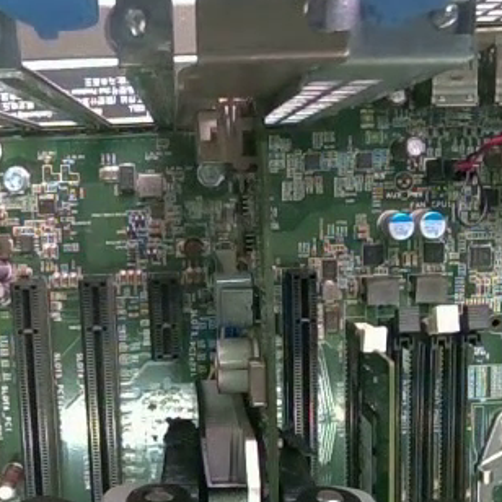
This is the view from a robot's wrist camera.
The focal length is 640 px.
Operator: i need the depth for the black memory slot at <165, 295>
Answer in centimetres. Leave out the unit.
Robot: 19.5
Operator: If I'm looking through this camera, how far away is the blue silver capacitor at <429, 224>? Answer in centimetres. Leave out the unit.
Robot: 19.2
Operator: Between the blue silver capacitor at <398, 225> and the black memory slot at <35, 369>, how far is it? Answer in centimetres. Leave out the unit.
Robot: 11.9
